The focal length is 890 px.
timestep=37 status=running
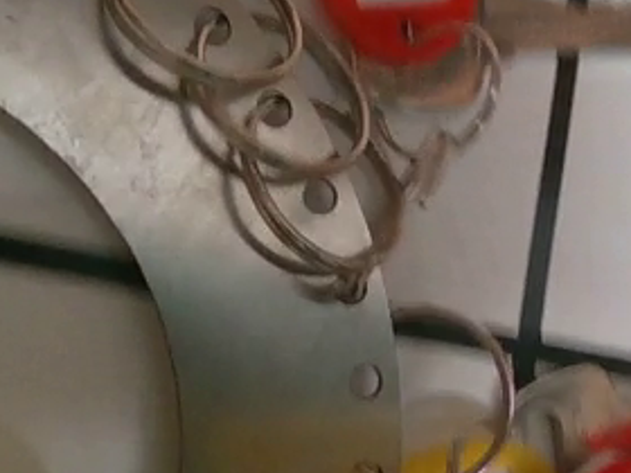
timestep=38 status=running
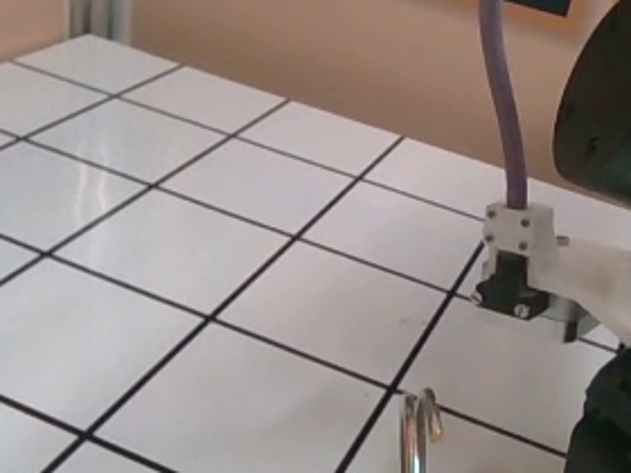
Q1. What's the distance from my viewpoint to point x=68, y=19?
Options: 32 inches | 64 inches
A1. 32 inches

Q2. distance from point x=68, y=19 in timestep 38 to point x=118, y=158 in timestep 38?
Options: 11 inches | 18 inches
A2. 11 inches

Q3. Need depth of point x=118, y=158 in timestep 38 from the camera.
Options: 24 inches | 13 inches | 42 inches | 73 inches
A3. 24 inches

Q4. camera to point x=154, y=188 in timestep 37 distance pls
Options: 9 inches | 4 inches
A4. 4 inches

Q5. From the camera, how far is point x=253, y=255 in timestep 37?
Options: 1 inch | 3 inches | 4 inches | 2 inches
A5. 4 inches

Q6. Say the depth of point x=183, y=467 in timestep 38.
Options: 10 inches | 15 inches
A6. 15 inches

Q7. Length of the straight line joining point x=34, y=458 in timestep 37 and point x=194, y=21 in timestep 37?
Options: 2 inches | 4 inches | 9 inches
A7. 2 inches

